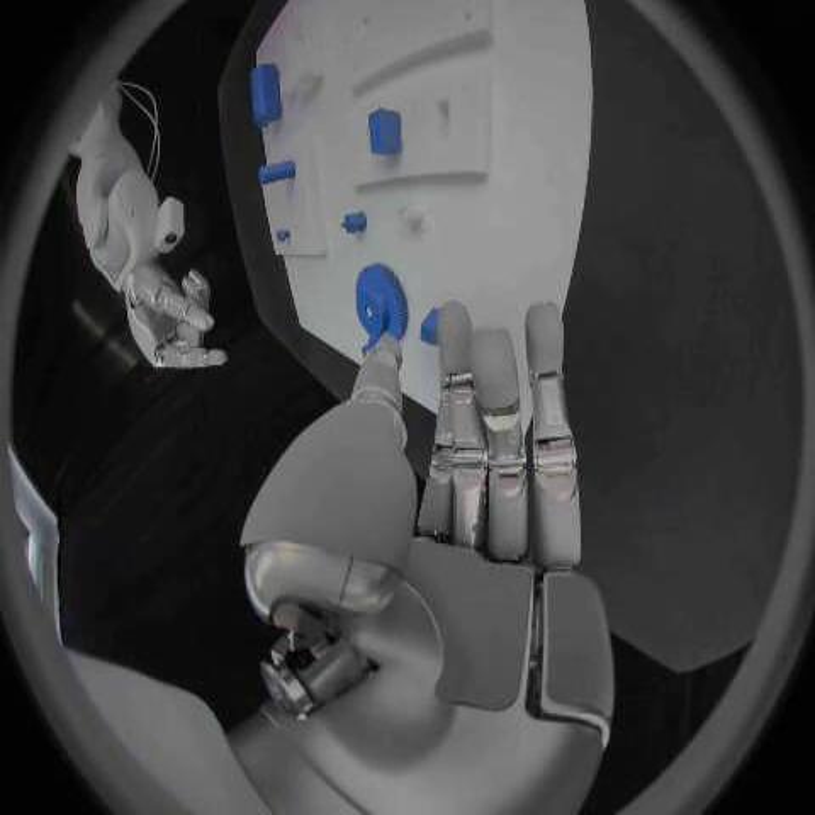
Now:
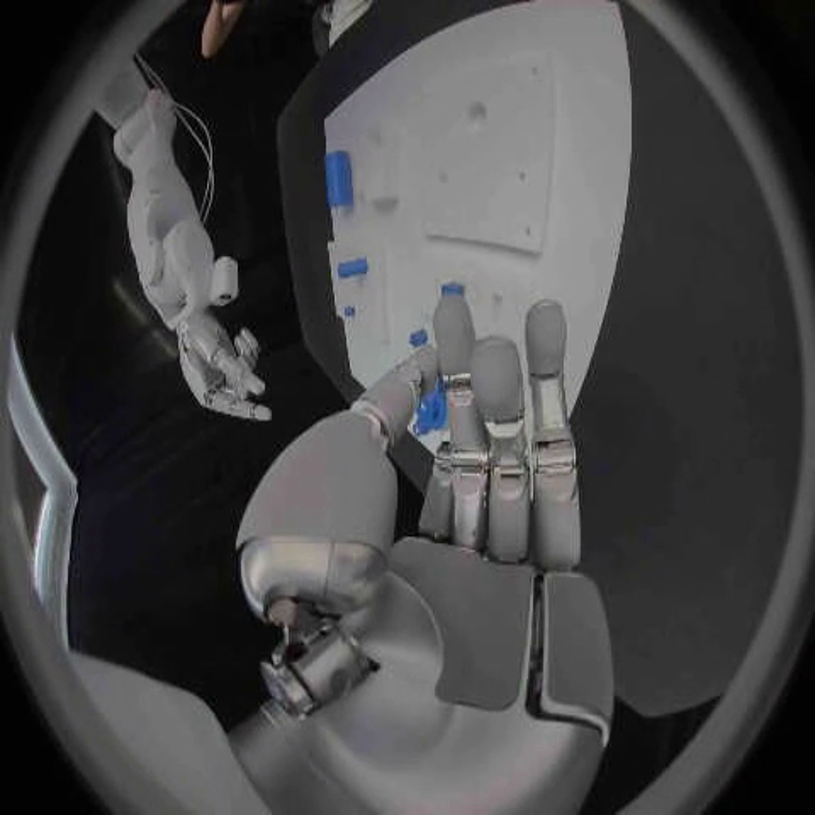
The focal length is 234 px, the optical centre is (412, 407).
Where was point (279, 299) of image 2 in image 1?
[232, 281]
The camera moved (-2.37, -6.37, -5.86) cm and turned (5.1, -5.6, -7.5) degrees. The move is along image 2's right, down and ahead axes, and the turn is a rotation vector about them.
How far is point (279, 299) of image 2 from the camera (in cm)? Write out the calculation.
Same point in image 1: (232, 281)
Lens distortion: too large to triangulate
Estimated depth ≈ 105.4 cm
